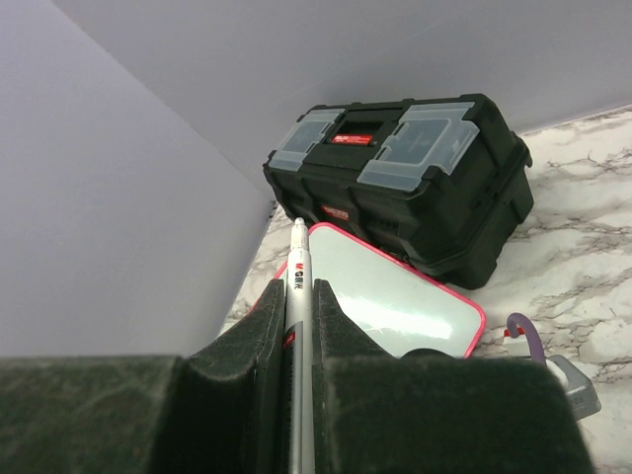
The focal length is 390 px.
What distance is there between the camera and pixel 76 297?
2.317 feet

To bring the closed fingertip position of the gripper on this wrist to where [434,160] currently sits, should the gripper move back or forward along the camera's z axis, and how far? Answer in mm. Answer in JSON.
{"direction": "forward", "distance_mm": 299}

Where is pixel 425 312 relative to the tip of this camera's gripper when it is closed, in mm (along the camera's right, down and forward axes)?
(147, 77, 363)

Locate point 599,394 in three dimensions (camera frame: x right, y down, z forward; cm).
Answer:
(29.3, 16.2, 40.0)

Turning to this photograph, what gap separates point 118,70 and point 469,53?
0.70 meters

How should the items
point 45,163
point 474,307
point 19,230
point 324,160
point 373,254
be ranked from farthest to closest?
point 45,163
point 19,230
point 324,160
point 373,254
point 474,307

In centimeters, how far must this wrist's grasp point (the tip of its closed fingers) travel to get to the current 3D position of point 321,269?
41.6

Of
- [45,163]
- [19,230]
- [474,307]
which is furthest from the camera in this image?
[45,163]

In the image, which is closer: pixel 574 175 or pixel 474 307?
pixel 474 307

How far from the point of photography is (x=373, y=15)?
0.60 meters

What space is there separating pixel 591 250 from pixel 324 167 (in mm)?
376

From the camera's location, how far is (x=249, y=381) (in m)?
0.06

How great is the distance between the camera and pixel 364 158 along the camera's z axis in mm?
538

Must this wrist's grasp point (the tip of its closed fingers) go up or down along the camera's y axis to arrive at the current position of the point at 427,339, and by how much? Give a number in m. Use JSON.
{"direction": "down", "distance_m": 0.109}

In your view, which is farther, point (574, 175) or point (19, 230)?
point (19, 230)

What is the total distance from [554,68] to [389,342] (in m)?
0.48

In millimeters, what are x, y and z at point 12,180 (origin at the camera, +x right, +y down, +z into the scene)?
(-525, -101, 656)

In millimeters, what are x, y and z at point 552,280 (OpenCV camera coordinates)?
(302, 54, 496)

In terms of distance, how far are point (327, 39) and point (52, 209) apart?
576 mm

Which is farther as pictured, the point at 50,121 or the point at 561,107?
the point at 50,121

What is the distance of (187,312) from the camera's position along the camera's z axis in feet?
2.85

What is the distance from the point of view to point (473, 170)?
1.512ft

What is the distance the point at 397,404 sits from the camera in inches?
1.28

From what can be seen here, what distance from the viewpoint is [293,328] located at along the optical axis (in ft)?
0.40

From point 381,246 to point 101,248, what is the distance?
546mm

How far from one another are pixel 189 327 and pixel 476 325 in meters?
0.63

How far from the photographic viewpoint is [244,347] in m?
0.09
